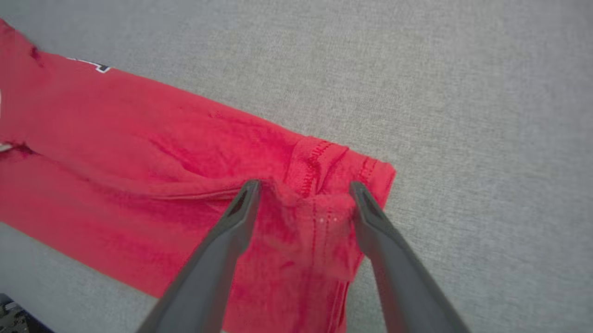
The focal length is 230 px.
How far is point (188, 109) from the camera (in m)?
0.165
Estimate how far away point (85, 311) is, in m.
0.154
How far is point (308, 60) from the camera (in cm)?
17.5
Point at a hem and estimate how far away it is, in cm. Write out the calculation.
Position in the image: (324, 157)
Edges: (293, 151), (331, 176)
Span in the image = √((331 - 293)² + (176 - 151)²) = 45 px
Physical span ≈ 2.7 cm
Distance = focal length · physical span / span in the image = 230 · 2.7 / 45 = 13.8 cm
